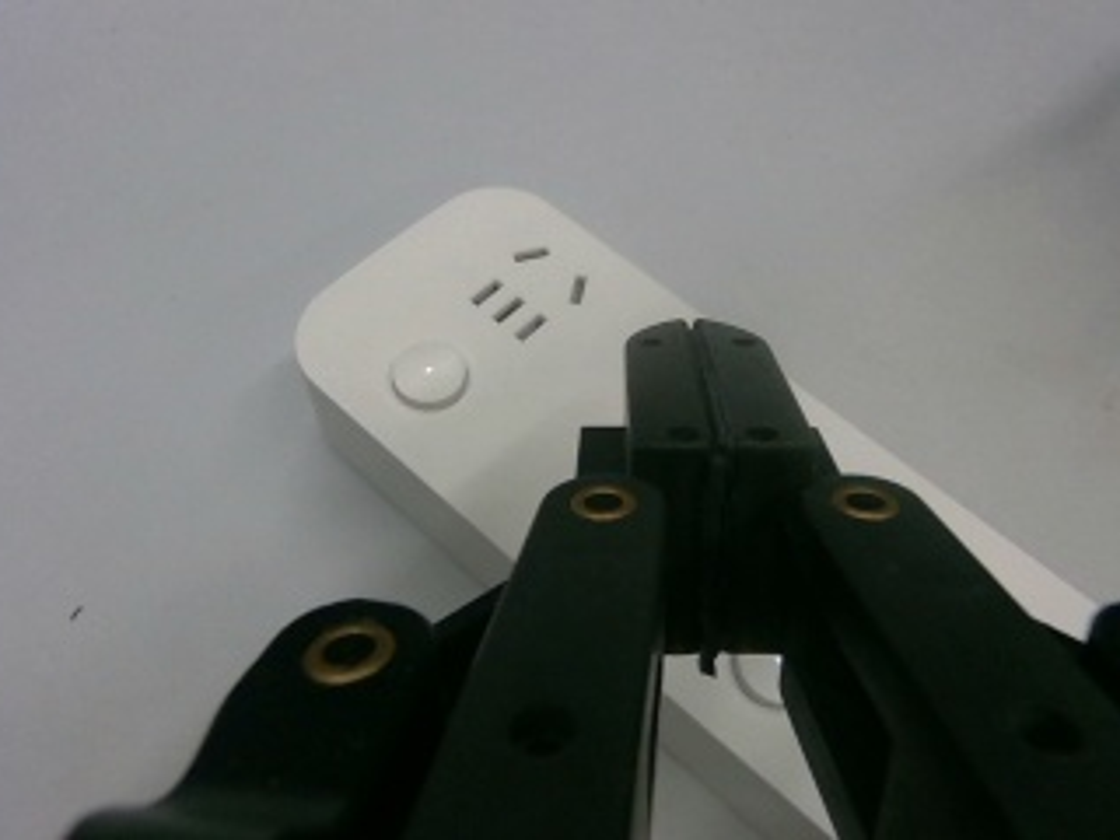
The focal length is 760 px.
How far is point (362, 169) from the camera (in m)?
0.22
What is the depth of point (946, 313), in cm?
21.5
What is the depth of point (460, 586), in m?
0.16
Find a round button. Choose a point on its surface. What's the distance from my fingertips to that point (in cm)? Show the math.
Where the fingertips would meet: pixel (701, 433), depth ≈ 11.2 cm
Round button: pixel (428, 376), depth ≈ 14.9 cm
Forward = object depth - fingertip depth = 14.9 - 11.2 = 3.7 cm
Right of the fingertips ≈ -5.0 cm
Down from the fingertips ≈ -1.1 cm
Straight-line distance = sqrt(forward^2 + right^2 + down^2) = sqrt(3.7^2 + (-5.0)^2 + (-1.1)^2) = 6.3 cm
